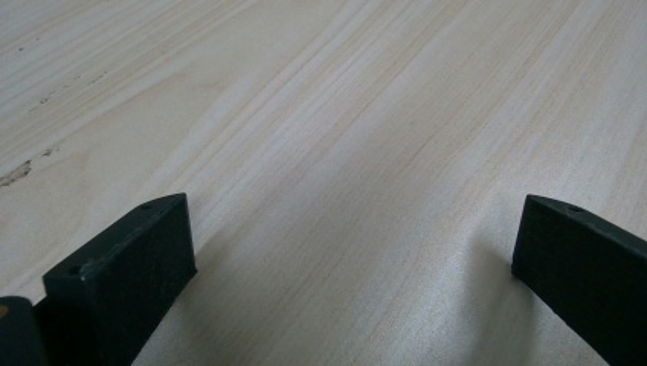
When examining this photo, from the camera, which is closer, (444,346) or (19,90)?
(444,346)

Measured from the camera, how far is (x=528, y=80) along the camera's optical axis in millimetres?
130

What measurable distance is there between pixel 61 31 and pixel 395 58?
14.5 cm

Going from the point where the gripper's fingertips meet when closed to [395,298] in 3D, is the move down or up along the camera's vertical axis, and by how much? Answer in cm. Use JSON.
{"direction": "down", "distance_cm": 2.5}

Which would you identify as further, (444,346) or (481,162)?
(481,162)

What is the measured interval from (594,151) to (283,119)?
11.1cm

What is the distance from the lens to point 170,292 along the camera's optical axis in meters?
0.076

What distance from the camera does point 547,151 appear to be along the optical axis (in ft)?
0.379

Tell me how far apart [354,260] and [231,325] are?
39 millimetres

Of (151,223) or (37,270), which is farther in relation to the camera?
(37,270)

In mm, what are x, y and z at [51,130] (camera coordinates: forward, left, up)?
(120, 99, 19)

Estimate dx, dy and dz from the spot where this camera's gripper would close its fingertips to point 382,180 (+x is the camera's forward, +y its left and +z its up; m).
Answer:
(-0.003, -0.010, 0.008)

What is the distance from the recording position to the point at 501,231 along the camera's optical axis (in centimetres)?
10.2

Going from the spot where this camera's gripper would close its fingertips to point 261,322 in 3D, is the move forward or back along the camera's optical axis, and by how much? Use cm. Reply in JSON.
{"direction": "back", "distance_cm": 2.2}

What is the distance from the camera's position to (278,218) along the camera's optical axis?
10.5 cm

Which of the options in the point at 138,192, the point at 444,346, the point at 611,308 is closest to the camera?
the point at 611,308

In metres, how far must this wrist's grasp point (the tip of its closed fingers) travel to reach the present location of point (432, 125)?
0.042

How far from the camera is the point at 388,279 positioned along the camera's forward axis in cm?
9.6

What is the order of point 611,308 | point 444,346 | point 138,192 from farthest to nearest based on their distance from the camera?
point 138,192
point 444,346
point 611,308

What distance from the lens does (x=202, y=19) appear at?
14.7 cm

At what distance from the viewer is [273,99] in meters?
0.126

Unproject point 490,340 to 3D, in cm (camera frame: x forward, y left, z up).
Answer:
(8.9, -4.5, -4.3)

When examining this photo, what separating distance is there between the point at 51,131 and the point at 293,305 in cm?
10.8

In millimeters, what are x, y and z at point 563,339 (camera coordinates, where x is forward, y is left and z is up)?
(89, -65, -42)

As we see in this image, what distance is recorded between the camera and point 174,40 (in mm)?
141

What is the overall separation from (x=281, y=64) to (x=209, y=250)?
79mm

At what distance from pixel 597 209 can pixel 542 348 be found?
1.96 inches
